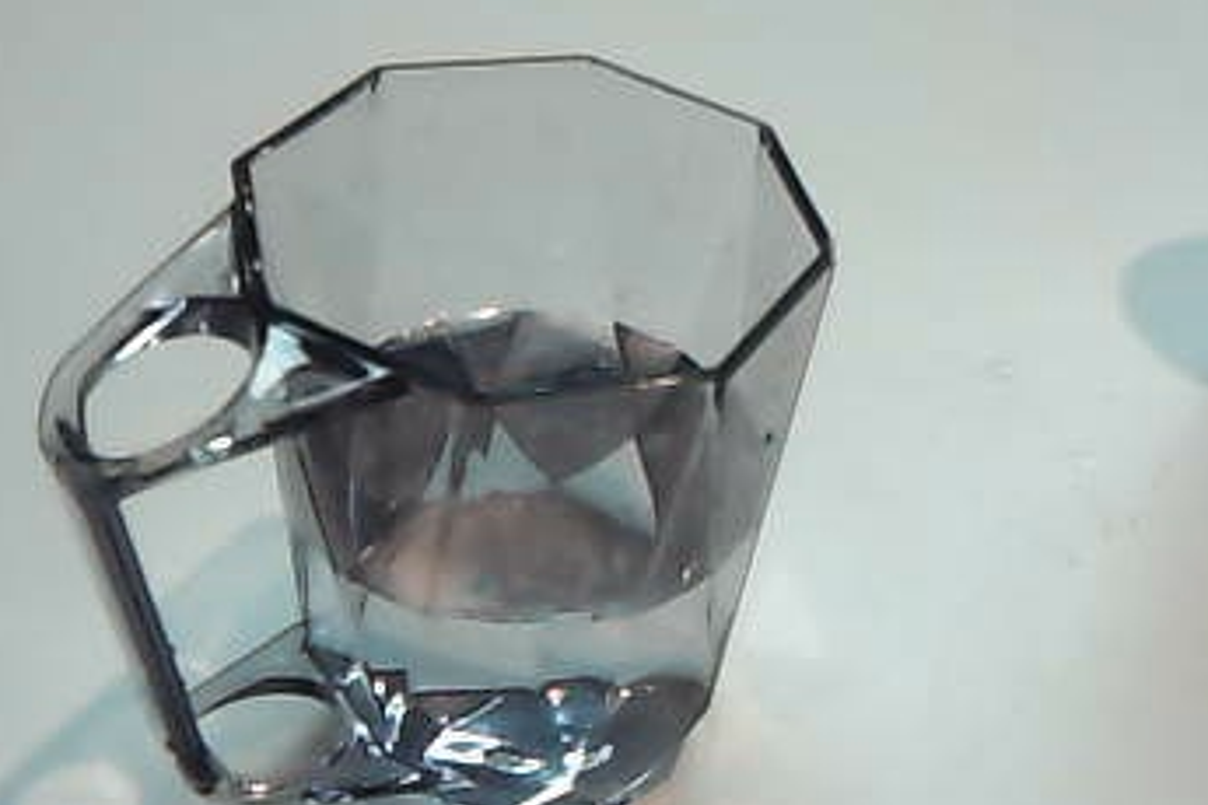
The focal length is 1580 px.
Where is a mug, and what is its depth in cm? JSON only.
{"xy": [519, 288], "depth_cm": 25.8}
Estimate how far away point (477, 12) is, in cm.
44.9
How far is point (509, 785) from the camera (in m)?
0.255
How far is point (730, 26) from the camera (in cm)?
45.7
